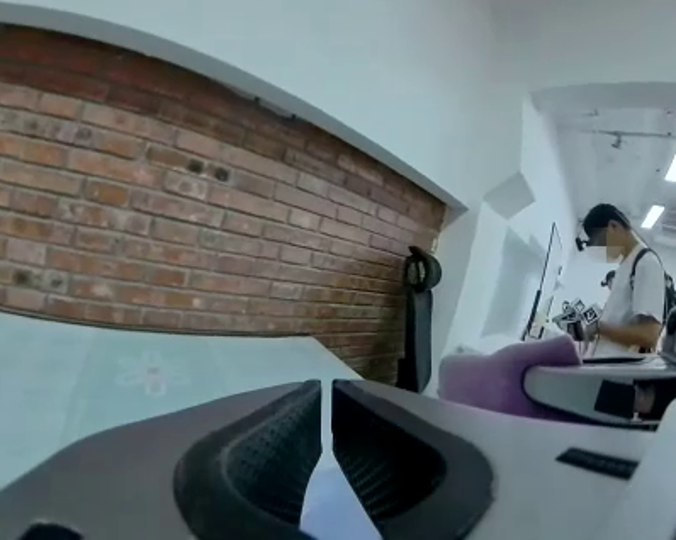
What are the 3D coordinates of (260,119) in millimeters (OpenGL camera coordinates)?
(-212, 418, -624)

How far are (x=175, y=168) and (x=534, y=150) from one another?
5.123 ft

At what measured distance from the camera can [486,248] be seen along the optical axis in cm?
120.5

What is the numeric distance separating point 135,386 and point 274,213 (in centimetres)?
55.1

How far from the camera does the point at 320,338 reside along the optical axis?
3.039 feet

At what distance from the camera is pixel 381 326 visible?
3.703ft

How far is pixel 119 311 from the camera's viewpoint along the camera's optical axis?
514 mm

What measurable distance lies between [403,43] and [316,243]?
30.31 inches

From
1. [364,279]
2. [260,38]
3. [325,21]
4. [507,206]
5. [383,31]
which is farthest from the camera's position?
[507,206]

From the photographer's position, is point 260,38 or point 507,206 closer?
point 260,38

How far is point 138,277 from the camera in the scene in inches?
20.91

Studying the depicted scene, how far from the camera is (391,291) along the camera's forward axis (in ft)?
3.670

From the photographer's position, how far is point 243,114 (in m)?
0.593

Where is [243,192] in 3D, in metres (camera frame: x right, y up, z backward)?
(-0.256, 0.210, -0.650)

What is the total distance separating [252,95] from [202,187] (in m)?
0.285

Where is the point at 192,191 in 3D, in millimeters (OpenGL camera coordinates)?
(-365, 197, -570)

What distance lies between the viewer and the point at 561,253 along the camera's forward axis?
2.177 metres

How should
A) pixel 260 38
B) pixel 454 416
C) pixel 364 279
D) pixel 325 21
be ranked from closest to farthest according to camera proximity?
1. pixel 454 416
2. pixel 260 38
3. pixel 325 21
4. pixel 364 279

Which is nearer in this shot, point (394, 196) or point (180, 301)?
point (180, 301)

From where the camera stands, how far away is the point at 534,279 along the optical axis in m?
2.090

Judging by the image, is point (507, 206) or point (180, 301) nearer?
point (180, 301)

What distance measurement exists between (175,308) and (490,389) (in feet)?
2.273

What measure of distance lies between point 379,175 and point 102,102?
893mm
